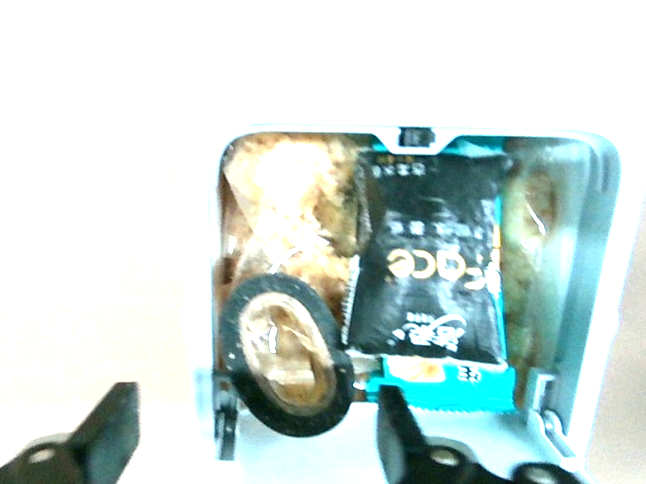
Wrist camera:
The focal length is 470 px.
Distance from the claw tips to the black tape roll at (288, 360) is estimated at 0.023 m.
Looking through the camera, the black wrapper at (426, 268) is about 0.160 m away.
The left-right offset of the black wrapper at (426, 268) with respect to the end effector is 0.059 m to the right.
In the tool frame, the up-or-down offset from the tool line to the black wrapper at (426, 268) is 0.054 m up.
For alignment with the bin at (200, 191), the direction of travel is left.
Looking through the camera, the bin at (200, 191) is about 0.147 m away.
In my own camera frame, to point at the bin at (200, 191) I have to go up.
